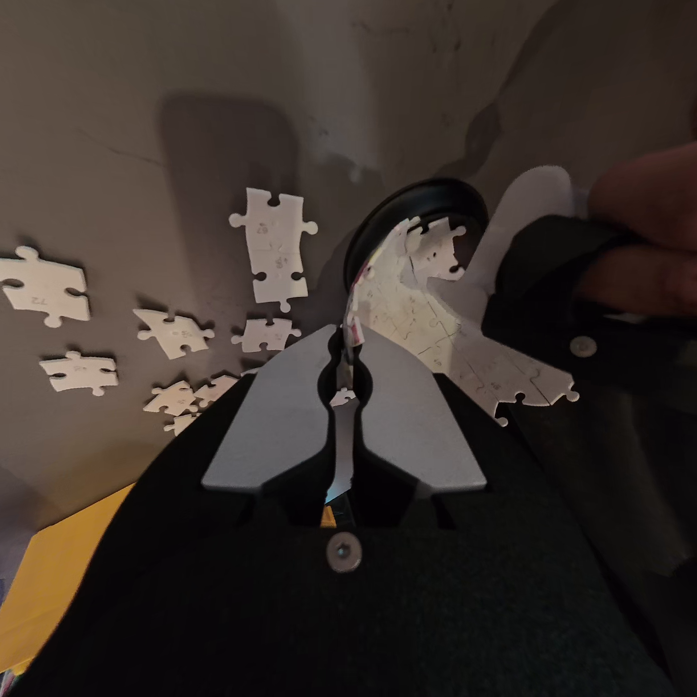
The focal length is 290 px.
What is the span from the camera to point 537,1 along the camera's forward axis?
0.342 feet

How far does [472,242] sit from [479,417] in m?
0.125

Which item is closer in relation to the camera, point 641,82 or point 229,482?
point 229,482

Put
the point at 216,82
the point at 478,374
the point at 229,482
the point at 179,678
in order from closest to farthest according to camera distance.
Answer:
the point at 179,678 → the point at 229,482 → the point at 216,82 → the point at 478,374

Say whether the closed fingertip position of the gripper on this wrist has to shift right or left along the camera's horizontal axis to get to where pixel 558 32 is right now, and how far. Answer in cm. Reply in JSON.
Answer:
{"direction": "right", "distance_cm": 8.2}

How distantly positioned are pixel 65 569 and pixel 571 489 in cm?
52.0

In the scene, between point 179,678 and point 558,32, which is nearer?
point 179,678

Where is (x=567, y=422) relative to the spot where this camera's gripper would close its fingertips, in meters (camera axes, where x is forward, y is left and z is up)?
(0.225, -0.278, -0.103)

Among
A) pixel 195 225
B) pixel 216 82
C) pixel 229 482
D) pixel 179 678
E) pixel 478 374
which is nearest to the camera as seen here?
pixel 179 678

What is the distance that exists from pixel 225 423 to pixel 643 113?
24.1cm

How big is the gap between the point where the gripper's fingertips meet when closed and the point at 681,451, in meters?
0.398

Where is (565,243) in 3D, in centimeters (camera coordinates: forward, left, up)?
(8.2, -6.0, 2.9)

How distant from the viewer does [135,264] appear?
0.130m

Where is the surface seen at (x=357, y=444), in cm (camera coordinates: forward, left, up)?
(7.2, -0.2, -2.4)

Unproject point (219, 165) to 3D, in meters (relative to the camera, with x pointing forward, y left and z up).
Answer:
(0.113, 0.050, 0.070)

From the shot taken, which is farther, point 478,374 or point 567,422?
point 567,422

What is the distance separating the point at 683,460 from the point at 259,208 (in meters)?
0.456

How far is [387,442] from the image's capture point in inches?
2.85

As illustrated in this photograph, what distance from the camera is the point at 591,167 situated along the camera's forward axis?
0.164 metres

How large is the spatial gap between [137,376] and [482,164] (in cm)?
22.6

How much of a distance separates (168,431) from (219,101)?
222 mm

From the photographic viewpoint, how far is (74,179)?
102 millimetres

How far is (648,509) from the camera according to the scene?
0.317m

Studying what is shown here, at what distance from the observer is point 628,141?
159 millimetres

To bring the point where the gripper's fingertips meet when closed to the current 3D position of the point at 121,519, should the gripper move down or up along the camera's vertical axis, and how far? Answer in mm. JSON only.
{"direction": "down", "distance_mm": 43}

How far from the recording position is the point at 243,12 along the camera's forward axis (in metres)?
0.086

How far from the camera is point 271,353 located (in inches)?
7.84
